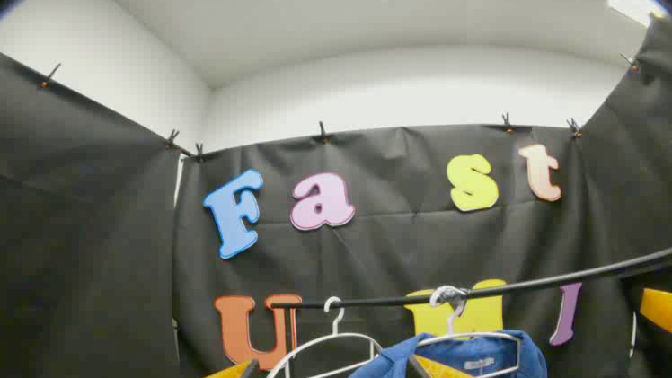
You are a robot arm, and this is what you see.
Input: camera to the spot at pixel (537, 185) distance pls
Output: 0.853 m or so.
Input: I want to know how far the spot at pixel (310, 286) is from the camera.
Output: Depth: 0.832 m.
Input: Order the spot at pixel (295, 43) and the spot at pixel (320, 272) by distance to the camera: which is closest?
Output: Looks like the spot at pixel (320, 272).
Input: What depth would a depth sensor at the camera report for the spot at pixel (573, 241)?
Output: It's about 0.696 m away.
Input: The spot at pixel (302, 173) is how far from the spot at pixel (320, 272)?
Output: approx 0.413 m
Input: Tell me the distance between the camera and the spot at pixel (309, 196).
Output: Around 0.987 m.
